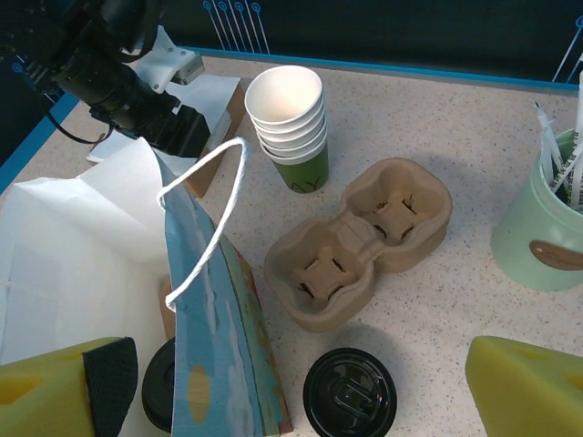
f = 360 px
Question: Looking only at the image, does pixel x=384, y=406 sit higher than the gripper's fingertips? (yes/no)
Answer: No.

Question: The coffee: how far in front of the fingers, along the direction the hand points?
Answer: 14.4 centimetres along the approach axis.

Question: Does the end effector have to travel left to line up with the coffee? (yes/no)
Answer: Yes.

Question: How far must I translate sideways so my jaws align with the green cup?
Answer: From here, 22.5 centimetres to the right.

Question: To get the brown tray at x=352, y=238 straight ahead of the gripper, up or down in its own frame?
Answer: Move down.

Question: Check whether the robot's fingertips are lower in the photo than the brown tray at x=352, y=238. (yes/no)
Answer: Yes.

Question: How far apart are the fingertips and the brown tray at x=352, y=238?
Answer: It measures 29.1 centimetres.

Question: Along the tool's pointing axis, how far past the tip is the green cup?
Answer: 22.3 centimetres or so.

